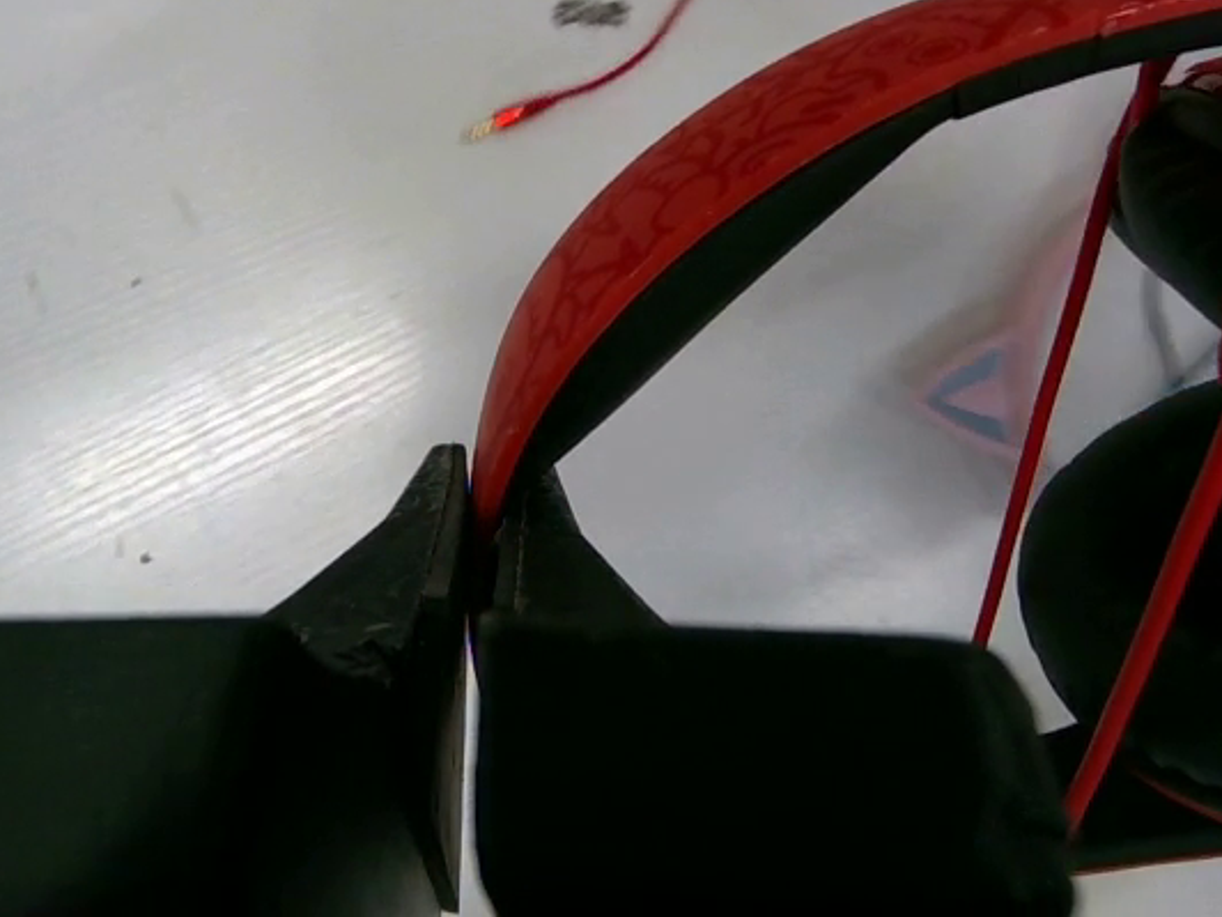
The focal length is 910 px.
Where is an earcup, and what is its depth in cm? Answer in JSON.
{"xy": [1193, 164], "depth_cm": 12.7}
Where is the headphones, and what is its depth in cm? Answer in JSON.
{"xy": [729, 191], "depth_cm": 10.2}
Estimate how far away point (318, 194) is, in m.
0.349
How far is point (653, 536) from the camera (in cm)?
36.5
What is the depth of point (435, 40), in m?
0.351
